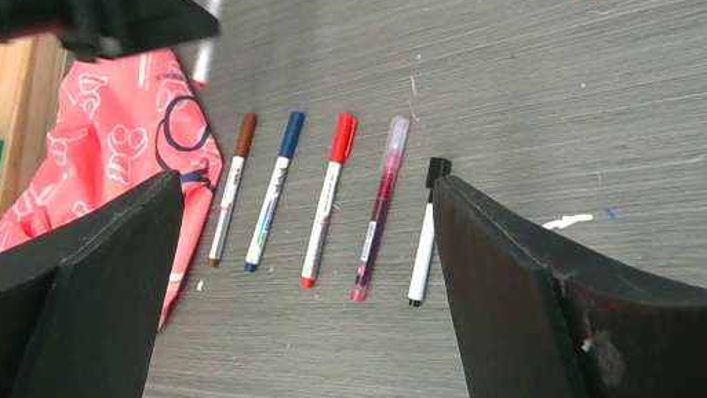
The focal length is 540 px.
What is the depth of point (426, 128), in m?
0.412
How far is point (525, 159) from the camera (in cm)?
36.5
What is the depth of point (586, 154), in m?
0.345
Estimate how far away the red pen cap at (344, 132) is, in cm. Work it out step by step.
Actual size ~ 3.9 cm
Edges: (338, 161), (349, 114)
Size in the image = sqrt((349 - 338)**2 + (161 - 114)**2) = 48 px
Distance from the camera = focal length * actual size / size in the image = 540 * 3.9 / 48 = 43.9 cm
